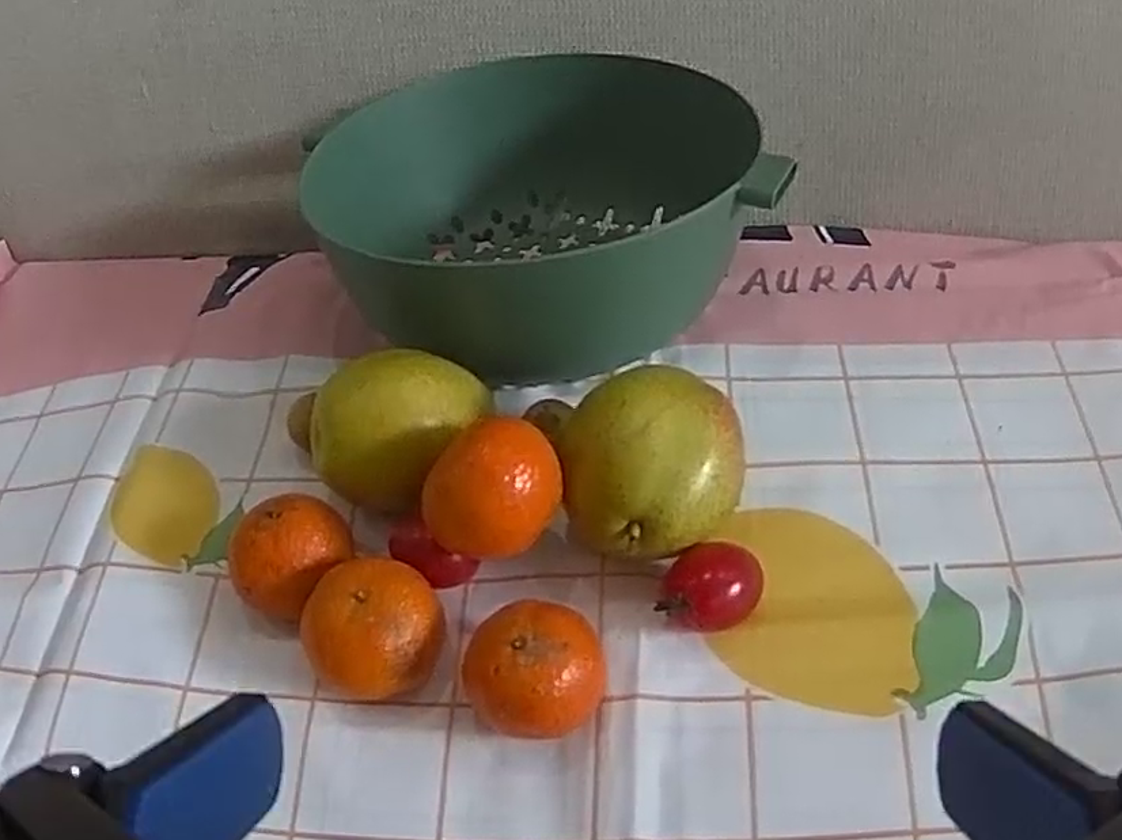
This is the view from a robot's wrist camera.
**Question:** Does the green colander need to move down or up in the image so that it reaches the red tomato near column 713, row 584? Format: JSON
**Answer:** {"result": "down"}

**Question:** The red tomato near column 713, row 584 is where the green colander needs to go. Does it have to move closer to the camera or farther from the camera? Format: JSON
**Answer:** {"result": "closer"}

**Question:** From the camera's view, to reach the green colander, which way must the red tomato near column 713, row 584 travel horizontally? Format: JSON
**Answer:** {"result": "left"}

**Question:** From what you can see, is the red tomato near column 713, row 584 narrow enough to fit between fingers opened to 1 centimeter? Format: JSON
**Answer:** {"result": false}

